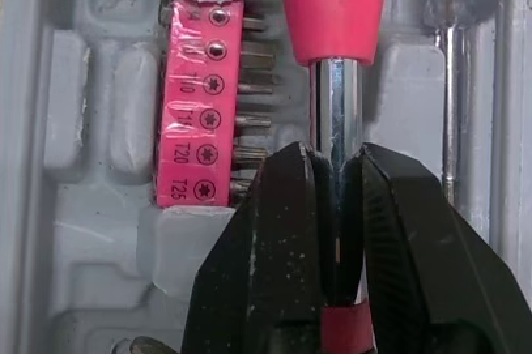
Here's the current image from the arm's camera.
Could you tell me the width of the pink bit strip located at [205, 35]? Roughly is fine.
15 millimetres.
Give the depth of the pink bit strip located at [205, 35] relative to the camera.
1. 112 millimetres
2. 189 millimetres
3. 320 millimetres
1
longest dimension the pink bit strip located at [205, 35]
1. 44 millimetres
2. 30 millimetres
1
